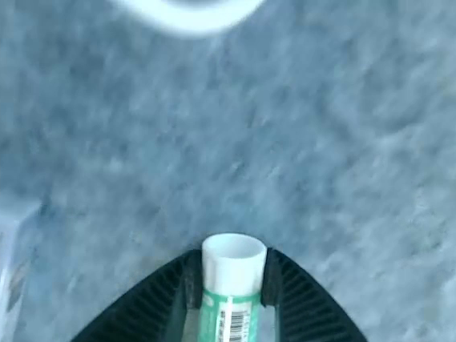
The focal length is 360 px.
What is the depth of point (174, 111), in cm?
10.5
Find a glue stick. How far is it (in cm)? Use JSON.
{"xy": [233, 256], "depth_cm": 10.7}
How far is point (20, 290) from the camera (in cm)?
11.8
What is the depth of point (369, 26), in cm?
10.1
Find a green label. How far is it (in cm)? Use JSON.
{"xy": [228, 318], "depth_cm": 10.7}
